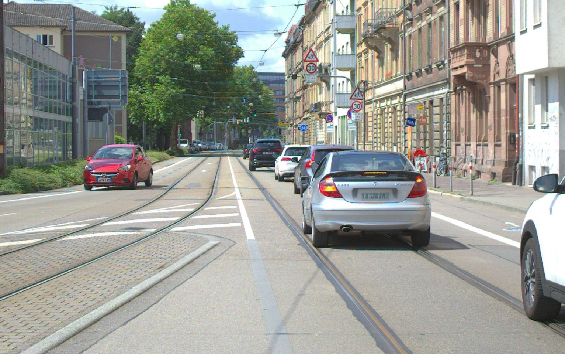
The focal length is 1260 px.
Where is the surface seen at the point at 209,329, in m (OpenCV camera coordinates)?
(-0.61, 1.25, 10.51)

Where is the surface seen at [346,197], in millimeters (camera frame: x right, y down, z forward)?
(889, 285, 17584)

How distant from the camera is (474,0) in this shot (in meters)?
49.8

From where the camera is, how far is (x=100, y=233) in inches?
820

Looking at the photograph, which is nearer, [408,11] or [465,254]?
[465,254]

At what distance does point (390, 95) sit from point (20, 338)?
6732 cm

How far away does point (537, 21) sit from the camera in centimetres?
3731

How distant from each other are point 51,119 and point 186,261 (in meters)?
56.4

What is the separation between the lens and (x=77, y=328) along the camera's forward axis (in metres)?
10.5

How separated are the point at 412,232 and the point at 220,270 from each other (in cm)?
343

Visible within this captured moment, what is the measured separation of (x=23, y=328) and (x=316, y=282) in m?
4.29

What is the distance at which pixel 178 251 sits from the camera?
58.0ft

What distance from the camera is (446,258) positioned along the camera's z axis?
16.9 metres

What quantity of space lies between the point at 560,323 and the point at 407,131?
6105 cm

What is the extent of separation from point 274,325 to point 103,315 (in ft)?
5.04

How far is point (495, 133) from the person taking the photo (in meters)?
46.3

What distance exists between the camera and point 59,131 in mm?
75382

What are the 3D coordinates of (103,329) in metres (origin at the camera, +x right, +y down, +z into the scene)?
(-1.47, 1.24, 10.40)

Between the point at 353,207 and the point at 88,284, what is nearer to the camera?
the point at 88,284

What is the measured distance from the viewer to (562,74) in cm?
3635

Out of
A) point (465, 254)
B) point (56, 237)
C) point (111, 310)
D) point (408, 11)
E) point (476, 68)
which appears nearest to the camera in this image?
point (111, 310)

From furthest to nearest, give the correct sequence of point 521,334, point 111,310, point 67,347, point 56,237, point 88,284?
point 56,237
point 88,284
point 111,310
point 521,334
point 67,347

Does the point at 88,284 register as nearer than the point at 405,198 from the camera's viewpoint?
Yes
